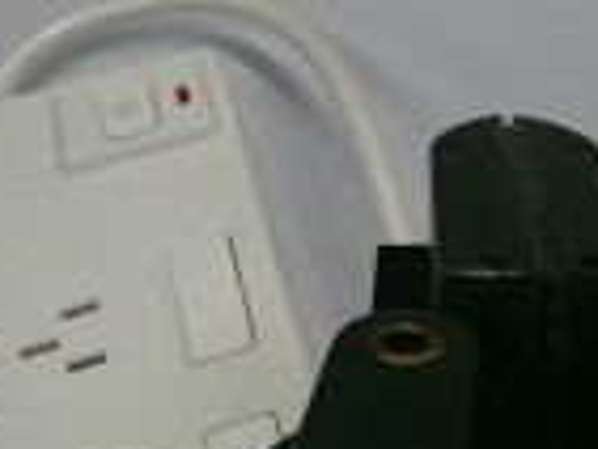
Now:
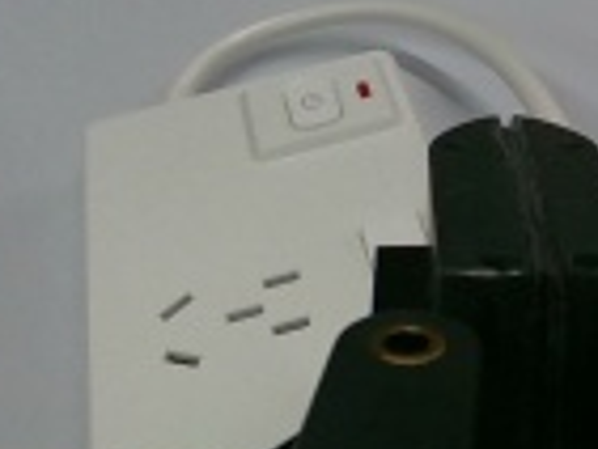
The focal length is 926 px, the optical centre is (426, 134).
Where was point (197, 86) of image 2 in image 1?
[12, 86]
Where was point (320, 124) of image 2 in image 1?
[133, 135]
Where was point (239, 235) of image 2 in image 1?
[39, 260]
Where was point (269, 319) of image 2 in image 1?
[64, 355]
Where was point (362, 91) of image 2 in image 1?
[181, 96]
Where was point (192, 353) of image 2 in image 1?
out of view
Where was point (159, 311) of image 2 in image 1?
out of view
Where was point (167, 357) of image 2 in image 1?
out of view
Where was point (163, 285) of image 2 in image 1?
out of view
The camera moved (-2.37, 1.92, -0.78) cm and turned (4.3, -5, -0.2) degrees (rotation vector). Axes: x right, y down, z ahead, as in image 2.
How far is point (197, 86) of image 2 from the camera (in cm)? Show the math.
Same point in image 1: (12, 86)
Lens distortion: small
With the camera's turn undone = (12, 86) rotated by (-4.3, 5, 0.2) degrees = (106, 155)
Shift in x = 106 - 197 = -91 px
Pixels from centre = 106 - 426 = -320 px
Depth = (focal length * move right - pixels from centre * move ahead) / shift = (926 * (-2.37) - (-320) * (-0.78)) / (-91) = (-2194.62 - 249.6) / (-91) = -2444.22 / (-91) = 26.9 cm
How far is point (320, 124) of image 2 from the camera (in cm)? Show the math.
Same point in image 1: (133, 135)
Lens distortion: small
With the camera's turn undone = (133, 135) rotated by (-4.3, 5, 0.2) degrees = (219, 203)
Shift in x = 219 - 320 = -101 px
Pixels from centre = 219 - 426 = -207 px
Depth = (focal length * move right - pixels from centre * move ahead) / shift = (926 * (-2.37) - (-207) * (-0.78)) / (-101) = (-2194.62 - 161.46) / (-101) = -2356.08 / (-101) = 23.3 cm
